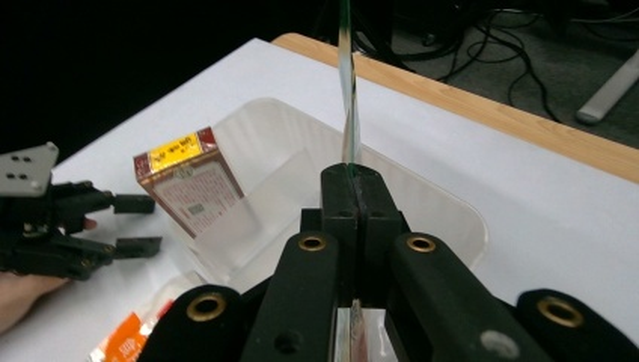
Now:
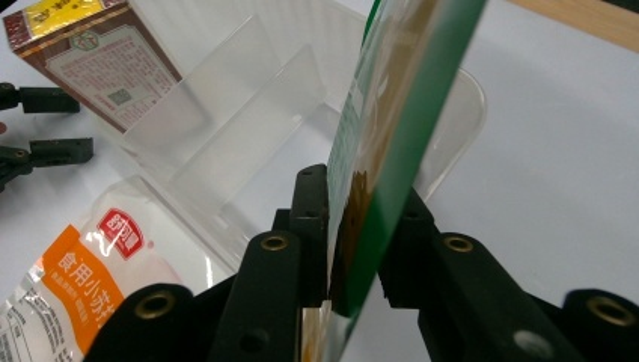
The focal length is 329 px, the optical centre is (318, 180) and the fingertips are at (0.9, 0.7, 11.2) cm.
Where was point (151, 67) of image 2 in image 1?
[223, 188]
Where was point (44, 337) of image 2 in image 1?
out of view
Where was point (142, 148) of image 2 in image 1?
[204, 248]
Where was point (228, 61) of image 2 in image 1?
[281, 182]
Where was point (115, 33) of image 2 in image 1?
[204, 167]
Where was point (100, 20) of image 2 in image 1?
[197, 159]
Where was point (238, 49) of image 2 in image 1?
[290, 173]
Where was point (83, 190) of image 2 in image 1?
[147, 281]
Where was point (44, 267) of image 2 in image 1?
[105, 351]
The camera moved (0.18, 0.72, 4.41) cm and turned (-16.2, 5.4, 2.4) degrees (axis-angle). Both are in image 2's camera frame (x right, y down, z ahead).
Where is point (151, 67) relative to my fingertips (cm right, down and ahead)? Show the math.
In image 1: (223, 188)
Lens distortion: small
With the camera's turn undone = (223, 188) rotated by (16.2, -5.4, -2.4) degrees = (183, 97)
Shift in x = 183 − 151 = 32 px
Pixels from centre = 183 − 318 = -135 px
Depth = (focal length × move right − pixels from centre × move ahead) / shift = (329 × 0.18 − (-135) × 4.41) / 32 = (59.22 − (-595.35)) / 32 = 654.57 / 32 = 20.5 cm
Right of the camera ≈ -10.6 cm
Down from the camera ≈ -7.1 cm
From the fingertips = (right, down, depth) − fingertips = (-10.6, -7.1, 20.5) − (0.9, 0.7, 11.2) = (-11.5, -7.8, 9.3) cm
Between the fingers? no
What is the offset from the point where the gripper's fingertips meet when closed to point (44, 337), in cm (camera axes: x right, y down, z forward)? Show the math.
In image 1: out of view, so can't triangulate
Depth ≈ 21.3 cm
Right of the camera ≈ -17.9 cm
Down from the camera ≈ 10.2 cm
From the fingertips = (right, down, depth) − fingertips = (-17.9, 10.2, 21.3) − (0.9, 0.7, 11.2) = (-18.8, 9.5, 10.1) cm
Between the fingers? no
